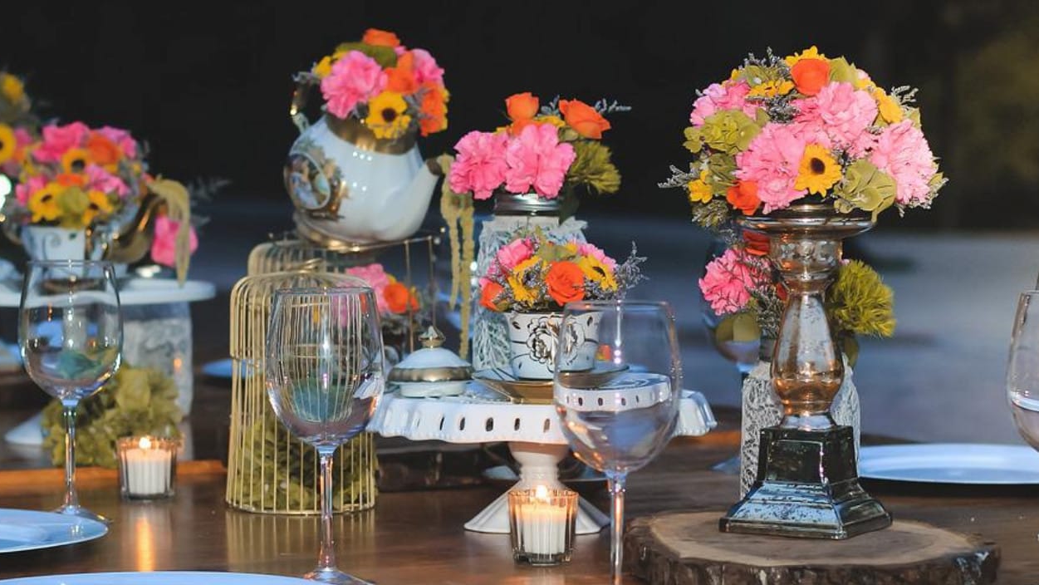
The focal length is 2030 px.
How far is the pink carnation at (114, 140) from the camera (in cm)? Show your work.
Opposite edges: (95, 128), (137, 158)
Actual size ≈ 11.2 cm
Apparent size = √((137 - 95)² + (158 - 128)²) = 52 px
Depth = focal length · actual size / apparent size = 2030 · 11.2 / 52 = 437.2 cm
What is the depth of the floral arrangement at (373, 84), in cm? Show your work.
Opposite edges: (313, 65), (446, 127)
Actual size ≈ 25.5 cm
Apparent size = √((446 - 313)² + (127 - 65)²) = 147 px
Depth = focal length · actual size / apparent size = 2030 · 25.5 / 147 = 352.1 cm
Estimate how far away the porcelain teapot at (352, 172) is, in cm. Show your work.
Opposite edges: (283, 179), (440, 179)
Actual size ≈ 27.5 cm
Apparent size = 440 - 283 = 157 px
Depth = focal length · actual size / apparent size = 2030 · 27.5 / 157 = 355.6 cm
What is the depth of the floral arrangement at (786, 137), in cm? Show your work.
Opposite edges: (661, 185), (942, 172)
Actual size ≈ 32.5 cm
Apparent size = √((942 - 661)² + (185 - 172)²) = 281 px
Depth = focal length · actual size / apparent size = 2030 · 32.5 / 281 = 234.8 cm
